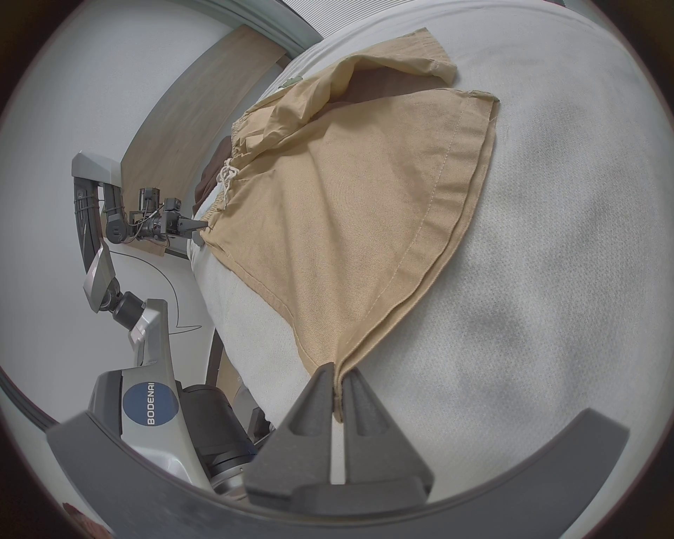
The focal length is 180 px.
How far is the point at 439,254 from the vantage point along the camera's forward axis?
8.5 centimetres

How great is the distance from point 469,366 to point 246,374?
21.8cm

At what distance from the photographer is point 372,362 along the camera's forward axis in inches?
3.96

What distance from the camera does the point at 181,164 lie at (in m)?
0.643

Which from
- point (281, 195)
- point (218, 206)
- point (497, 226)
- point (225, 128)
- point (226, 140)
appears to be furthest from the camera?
point (225, 128)

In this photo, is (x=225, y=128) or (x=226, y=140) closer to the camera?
(x=226, y=140)

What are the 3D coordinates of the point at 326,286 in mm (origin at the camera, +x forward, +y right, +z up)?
(124, -7, -11)

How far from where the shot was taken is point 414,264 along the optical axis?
9.4cm

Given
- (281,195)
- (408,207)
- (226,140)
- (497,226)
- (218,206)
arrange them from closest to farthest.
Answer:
1. (497,226)
2. (408,207)
3. (281,195)
4. (218,206)
5. (226,140)

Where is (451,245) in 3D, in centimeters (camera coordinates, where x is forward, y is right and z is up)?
(8.4, 5.9, 1.3)

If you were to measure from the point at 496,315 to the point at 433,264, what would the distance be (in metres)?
0.040

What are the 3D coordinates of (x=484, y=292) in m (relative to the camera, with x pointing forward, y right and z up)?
(0.073, 0.071, -0.011)

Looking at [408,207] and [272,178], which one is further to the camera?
[272,178]

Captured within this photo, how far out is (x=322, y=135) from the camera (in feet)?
0.572

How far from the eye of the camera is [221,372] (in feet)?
3.290

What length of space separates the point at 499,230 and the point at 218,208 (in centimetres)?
43.7

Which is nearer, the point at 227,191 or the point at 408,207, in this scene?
the point at 408,207

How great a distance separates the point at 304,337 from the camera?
122 mm

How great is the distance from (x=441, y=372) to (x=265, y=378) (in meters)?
0.159

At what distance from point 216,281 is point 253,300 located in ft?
0.567

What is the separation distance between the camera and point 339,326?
0.112 metres

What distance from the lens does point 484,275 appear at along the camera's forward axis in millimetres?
74
